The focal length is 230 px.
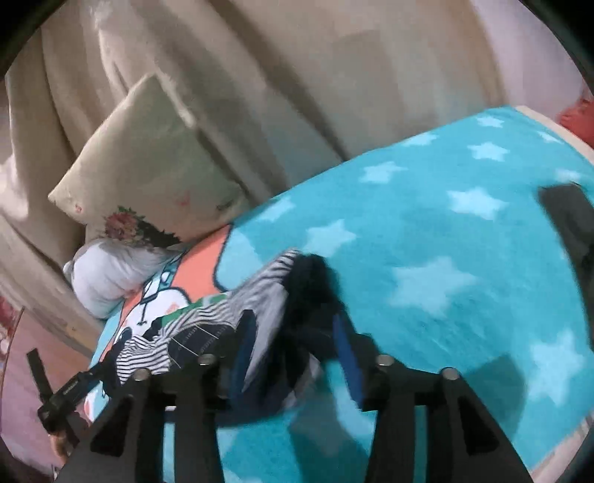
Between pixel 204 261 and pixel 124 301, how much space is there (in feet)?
1.237

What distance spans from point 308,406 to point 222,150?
331mm

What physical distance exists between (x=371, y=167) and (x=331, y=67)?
0.150 meters

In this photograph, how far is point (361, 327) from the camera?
0.152 meters

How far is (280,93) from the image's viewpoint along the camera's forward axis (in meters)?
0.241

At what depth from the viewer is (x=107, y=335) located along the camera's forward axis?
433 millimetres

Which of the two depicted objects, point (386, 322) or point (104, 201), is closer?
point (386, 322)

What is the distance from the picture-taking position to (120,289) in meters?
0.437

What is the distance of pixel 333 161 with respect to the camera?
0.331m

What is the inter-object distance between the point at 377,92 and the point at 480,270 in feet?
0.890

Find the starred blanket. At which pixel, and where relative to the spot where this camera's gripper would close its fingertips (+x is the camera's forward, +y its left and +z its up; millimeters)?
(446, 230), offset (30, -125, 56)

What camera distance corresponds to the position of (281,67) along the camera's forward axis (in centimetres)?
22.1

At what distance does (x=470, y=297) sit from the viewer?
0.387ft

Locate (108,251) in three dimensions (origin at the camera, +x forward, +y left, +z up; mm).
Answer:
(398, 431, 7)

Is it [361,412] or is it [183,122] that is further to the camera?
[183,122]

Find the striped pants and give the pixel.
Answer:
(223,316)

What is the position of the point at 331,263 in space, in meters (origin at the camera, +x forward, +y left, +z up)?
(0.207, -0.034, -0.009)

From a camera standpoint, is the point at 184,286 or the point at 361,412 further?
the point at 184,286

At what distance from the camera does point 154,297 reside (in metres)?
0.382
